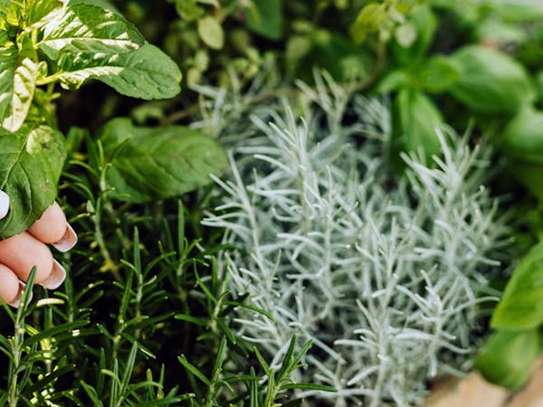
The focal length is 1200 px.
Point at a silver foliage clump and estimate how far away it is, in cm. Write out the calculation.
Position in the image: (353, 245)
Edges: (223, 92), (455, 374)
Apparent size = √((455 − 223)² + (374 − 92)²) = 365 px
Actual size ≈ 15.3 cm
Depth = focal length × actual size / apparent size = 1200 × 15.3 / 365 = 50.3 cm
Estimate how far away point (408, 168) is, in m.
0.524
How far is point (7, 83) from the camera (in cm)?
40.6
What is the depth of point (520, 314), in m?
0.480
